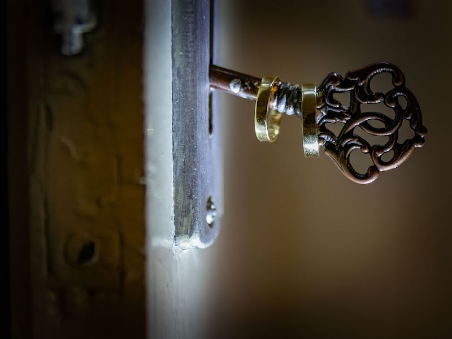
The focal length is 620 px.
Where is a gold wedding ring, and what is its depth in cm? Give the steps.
Location: (309, 120)
Opposite edges: (308, 83), (311, 157)
Span in pixels = sqrt((311 - 308)**2 + (157 - 83)**2) = 74 px
Actual span ~ 2.1 cm
Distance from the camera = focal length * actual span / span in pixels = 620 * 2.1 / 74 = 17.6 cm
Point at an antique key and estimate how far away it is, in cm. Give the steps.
Location: (333, 113)
Opposite edges: (211, 86), (424, 135)
Span in pixels = sqrt((424 - 211)**2 + (135 - 86)**2) = 219 px
Actual span ~ 6.2 cm
Distance from the camera = focal length * actual span / span in pixels = 620 * 6.2 / 219 = 17.6 cm
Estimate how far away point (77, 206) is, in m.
0.181
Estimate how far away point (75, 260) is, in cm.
18.1
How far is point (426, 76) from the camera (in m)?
0.221
